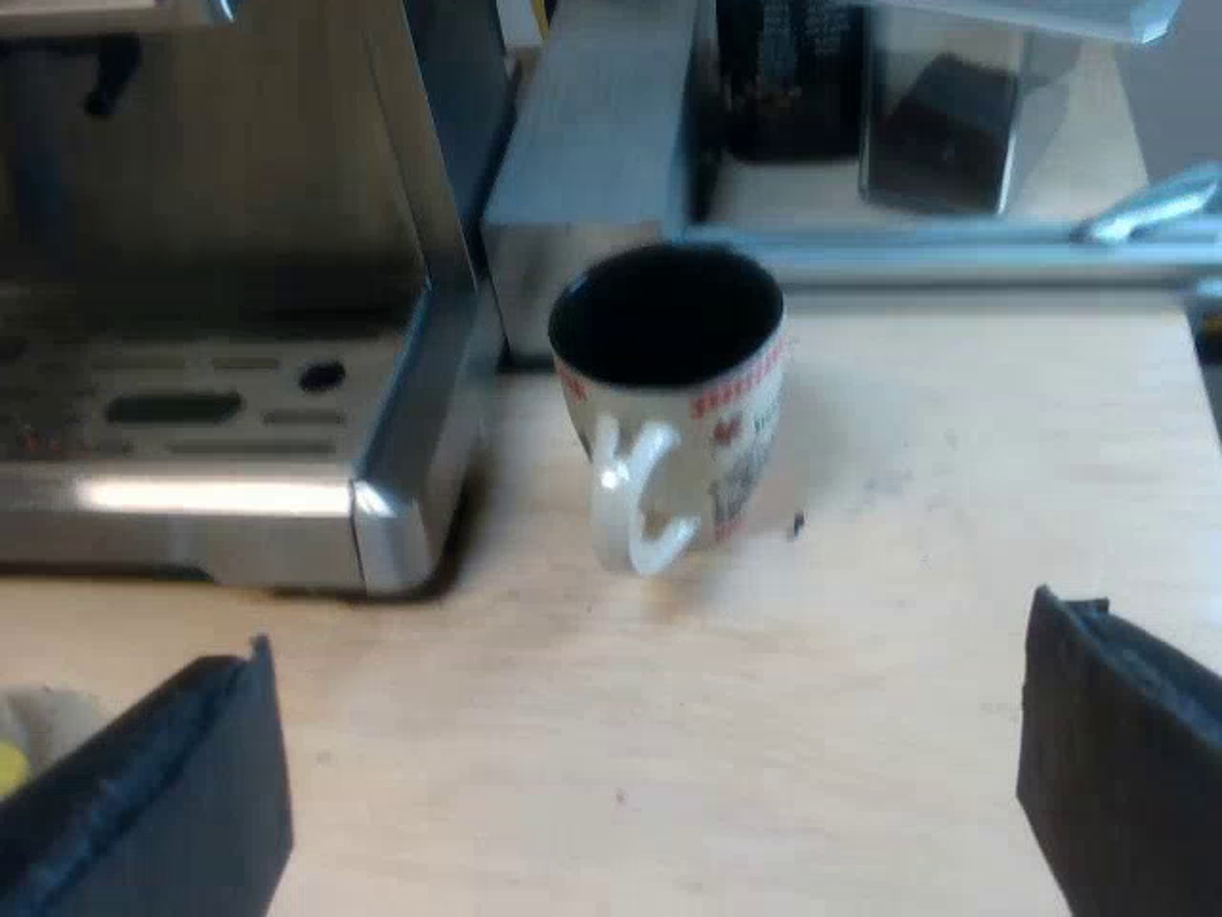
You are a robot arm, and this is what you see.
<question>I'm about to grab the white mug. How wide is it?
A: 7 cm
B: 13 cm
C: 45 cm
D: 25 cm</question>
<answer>A</answer>
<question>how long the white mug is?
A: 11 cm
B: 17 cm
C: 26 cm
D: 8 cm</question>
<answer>A</answer>
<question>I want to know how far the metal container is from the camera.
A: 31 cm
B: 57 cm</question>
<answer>B</answer>
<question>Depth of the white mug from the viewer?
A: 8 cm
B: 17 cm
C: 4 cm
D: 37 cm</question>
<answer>D</answer>
